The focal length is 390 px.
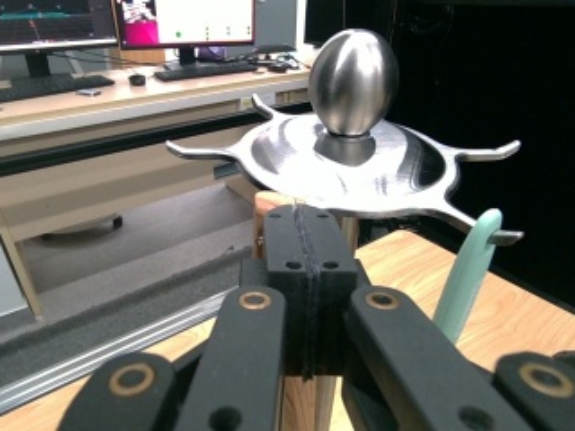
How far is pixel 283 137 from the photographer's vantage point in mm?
153

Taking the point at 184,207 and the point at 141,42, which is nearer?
the point at 141,42

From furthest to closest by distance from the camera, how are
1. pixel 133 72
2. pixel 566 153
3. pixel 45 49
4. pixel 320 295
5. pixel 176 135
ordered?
pixel 133 72 > pixel 45 49 > pixel 566 153 > pixel 176 135 > pixel 320 295

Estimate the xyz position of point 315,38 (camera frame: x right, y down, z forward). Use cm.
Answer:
(16.4, -107.9, 239.1)

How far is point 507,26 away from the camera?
4.242 feet

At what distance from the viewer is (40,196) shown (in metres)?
1.232

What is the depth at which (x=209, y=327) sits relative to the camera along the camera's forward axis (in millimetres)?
592

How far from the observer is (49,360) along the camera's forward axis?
1215 mm

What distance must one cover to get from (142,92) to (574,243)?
5.028 ft

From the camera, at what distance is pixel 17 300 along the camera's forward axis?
4.237ft

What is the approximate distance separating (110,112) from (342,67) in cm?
127.2

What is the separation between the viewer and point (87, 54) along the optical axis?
1.755 metres

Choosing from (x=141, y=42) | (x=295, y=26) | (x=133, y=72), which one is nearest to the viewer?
(x=141, y=42)

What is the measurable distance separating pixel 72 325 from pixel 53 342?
0.084 meters

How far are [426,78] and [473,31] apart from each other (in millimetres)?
233

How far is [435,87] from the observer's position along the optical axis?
1564mm

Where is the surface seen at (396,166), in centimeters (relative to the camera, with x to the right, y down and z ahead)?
(3.7, -1.7, 13.8)

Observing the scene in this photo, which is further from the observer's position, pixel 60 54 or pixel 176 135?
pixel 60 54

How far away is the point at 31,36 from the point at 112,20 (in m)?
0.301

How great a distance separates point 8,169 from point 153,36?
3.097ft

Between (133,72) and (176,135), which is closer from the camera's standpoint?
(176,135)

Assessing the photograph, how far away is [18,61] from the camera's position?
1.587m

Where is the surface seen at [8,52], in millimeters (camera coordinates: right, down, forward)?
(-1006, -587, 1315)
